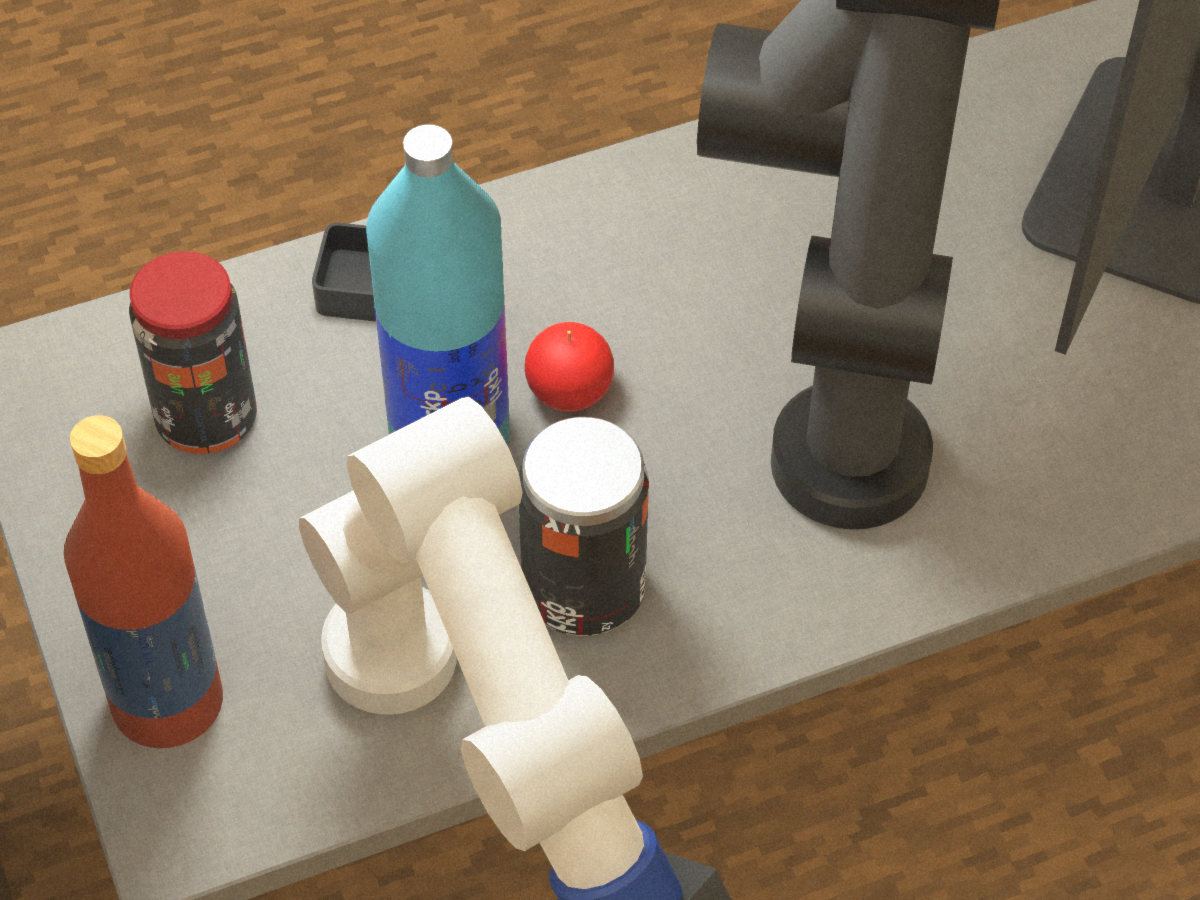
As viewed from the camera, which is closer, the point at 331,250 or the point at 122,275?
the point at 331,250

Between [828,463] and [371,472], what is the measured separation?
0.480 metres

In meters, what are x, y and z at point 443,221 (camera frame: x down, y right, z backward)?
(-0.145, -0.100, -1.602)

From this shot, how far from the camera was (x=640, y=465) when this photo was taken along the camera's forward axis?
163.4cm

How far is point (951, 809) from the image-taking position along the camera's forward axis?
2.330m

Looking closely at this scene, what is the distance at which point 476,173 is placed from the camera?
9.153 ft

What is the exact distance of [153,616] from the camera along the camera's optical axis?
155.3cm

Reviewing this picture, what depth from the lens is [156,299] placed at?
67.51 inches

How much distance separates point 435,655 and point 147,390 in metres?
0.298

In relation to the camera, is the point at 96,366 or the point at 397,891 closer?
the point at 96,366

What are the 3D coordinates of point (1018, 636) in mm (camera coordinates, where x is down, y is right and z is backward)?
(181, 406, -2440)

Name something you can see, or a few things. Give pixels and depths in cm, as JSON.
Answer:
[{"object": "bottle", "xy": [438, 287], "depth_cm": 162.7}]

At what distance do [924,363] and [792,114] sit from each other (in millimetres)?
188

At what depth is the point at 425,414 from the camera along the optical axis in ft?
5.709

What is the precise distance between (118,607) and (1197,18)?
0.832 meters

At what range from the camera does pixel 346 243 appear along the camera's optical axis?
6.312ft

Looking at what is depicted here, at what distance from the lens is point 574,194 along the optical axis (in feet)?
6.459

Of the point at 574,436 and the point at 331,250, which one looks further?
the point at 331,250
